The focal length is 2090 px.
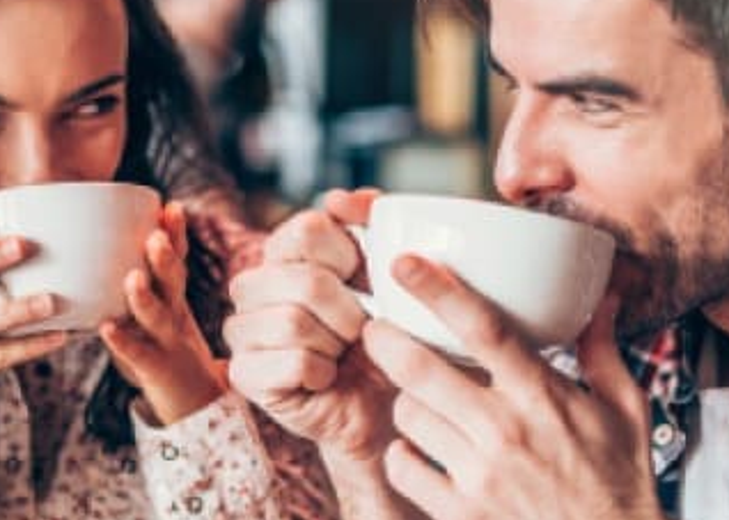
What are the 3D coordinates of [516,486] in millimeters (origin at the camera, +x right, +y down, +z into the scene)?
(93, 139, 1275)

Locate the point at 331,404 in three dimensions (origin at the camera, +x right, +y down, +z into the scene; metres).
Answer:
(-0.02, 0.10, 1.48)

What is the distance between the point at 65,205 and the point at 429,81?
491 centimetres

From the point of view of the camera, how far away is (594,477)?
4.19 ft

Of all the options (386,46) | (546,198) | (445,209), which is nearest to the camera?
(445,209)

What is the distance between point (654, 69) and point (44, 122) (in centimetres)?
45

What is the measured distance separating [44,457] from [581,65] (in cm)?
57

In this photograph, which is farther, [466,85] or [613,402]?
[466,85]

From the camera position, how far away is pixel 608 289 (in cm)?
149

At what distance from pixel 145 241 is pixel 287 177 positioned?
5.42 metres

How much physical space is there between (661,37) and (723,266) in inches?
7.1

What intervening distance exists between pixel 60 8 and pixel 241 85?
346cm

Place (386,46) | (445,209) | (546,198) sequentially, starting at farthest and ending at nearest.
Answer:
(386,46)
(546,198)
(445,209)

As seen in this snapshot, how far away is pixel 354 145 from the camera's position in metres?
6.36

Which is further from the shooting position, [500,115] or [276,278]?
[500,115]

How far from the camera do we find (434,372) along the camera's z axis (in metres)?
1.27

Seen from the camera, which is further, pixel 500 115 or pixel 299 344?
pixel 500 115

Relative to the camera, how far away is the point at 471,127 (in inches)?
251

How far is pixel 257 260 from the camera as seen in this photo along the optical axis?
1800 mm

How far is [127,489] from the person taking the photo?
5.58 feet

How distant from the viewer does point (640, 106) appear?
1.50m

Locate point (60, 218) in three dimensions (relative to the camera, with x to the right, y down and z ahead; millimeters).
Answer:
(-204, -27, 1425)

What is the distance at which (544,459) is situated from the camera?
127cm
